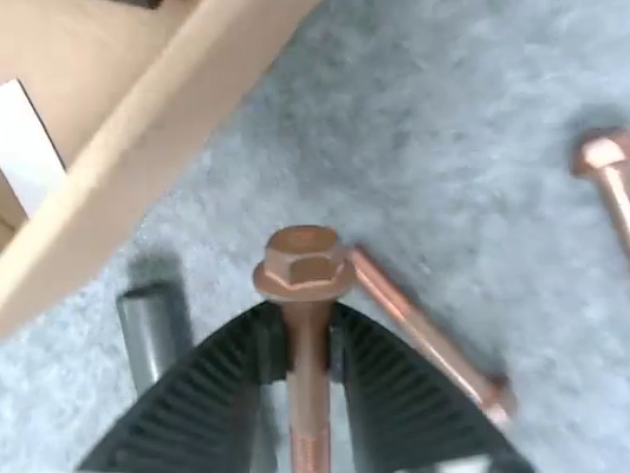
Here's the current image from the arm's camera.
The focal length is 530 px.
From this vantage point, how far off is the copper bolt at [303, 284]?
0.104 metres from the camera.
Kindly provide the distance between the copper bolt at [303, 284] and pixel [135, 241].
About 0.091 metres apart.
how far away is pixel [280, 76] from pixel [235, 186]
Around 0.037 metres, point to point.
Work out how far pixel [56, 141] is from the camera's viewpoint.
It's roughly 0.168 metres from the lens.
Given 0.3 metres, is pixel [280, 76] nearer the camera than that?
yep
